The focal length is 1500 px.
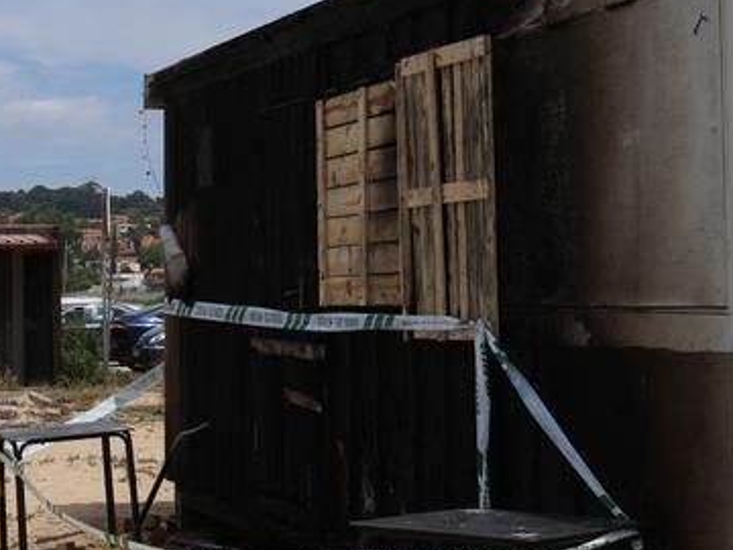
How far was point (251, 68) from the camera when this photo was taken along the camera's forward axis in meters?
9.24

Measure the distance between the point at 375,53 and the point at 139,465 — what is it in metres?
8.19

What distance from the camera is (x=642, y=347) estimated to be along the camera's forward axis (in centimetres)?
562

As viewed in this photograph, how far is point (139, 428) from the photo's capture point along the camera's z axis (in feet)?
59.3

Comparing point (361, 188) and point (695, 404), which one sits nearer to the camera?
point (695, 404)

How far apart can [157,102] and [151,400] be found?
479 inches

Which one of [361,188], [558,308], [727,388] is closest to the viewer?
[727,388]

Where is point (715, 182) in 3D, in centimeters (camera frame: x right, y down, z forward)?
(119, -32, 521)

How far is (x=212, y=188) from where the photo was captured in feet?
32.8

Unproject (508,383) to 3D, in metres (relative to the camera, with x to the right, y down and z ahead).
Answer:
(0.60, 0.47, 6.50)

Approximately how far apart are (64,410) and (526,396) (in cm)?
1461

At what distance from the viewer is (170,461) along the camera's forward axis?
10328 mm

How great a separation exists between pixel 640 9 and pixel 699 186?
2.41 ft

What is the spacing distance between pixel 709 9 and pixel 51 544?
6.96 metres

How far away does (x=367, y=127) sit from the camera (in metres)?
7.57

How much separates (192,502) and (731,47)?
6.20 m

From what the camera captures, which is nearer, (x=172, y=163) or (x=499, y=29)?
(x=499, y=29)

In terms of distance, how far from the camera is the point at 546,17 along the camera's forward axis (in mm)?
6126

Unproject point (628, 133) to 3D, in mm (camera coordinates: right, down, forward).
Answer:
(972, -528, 5673)

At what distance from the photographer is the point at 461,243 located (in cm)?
675

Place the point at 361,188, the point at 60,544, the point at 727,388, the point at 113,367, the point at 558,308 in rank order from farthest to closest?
the point at 113,367 → the point at 60,544 → the point at 361,188 → the point at 558,308 → the point at 727,388

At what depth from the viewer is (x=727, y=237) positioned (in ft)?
16.9

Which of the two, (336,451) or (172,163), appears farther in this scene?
(172,163)
